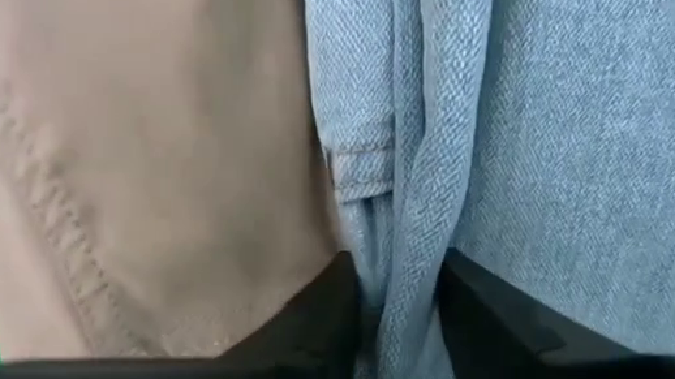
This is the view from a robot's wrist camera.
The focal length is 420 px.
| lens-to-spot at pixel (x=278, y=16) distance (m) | 0.10 |
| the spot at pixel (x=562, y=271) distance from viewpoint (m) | 0.11 |
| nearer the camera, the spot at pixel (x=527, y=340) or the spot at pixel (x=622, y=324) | spot at pixel (x=527, y=340) |
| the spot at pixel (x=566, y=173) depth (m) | 0.10 |
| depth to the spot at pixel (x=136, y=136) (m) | 0.10 |
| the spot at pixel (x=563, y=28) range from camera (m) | 0.10 |
